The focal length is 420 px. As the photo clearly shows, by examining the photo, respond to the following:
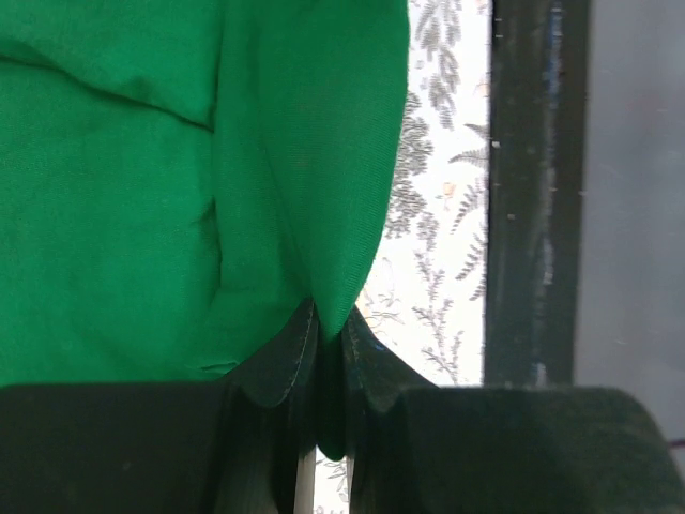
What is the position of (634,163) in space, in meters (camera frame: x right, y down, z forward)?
(0.290, -0.094, 0.401)

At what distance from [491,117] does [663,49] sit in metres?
0.301

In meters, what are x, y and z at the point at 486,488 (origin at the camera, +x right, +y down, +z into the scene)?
(0.011, 0.016, 0.029)

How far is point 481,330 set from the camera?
279 mm

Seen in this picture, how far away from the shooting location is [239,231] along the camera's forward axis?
157 mm

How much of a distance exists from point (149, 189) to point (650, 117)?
481mm

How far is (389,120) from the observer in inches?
5.10

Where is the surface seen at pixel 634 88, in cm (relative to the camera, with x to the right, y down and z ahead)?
(28.3, -16.3, 39.1)

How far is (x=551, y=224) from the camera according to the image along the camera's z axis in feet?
1.052

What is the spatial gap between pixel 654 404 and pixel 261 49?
55.7 cm

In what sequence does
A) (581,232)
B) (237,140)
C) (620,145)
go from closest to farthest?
(237,140), (581,232), (620,145)

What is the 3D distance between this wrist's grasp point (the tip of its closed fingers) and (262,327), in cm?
2.6

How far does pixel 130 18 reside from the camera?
0.470 ft

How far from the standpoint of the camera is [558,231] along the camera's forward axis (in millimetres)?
327

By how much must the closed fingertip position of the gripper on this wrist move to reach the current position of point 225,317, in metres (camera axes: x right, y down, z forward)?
(-0.040, 0.004, 0.011)

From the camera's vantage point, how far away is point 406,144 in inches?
9.14

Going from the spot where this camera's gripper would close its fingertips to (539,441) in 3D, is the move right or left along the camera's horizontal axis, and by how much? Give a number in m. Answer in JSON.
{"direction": "right", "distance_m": 0.017}

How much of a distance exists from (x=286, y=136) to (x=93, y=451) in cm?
12.3

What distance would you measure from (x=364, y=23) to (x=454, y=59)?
15.0cm

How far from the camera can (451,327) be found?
262 millimetres

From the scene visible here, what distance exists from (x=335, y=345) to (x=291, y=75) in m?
0.087

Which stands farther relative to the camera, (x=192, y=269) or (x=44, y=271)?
(x=192, y=269)

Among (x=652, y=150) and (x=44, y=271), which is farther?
(x=652, y=150)

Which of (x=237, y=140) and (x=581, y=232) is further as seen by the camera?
(x=581, y=232)

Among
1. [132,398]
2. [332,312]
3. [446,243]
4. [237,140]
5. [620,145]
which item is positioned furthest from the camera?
[620,145]

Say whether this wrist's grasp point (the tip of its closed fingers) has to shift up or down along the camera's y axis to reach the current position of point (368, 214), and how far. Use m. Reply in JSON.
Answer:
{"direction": "up", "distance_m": 0.032}

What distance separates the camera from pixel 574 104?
13.02 inches
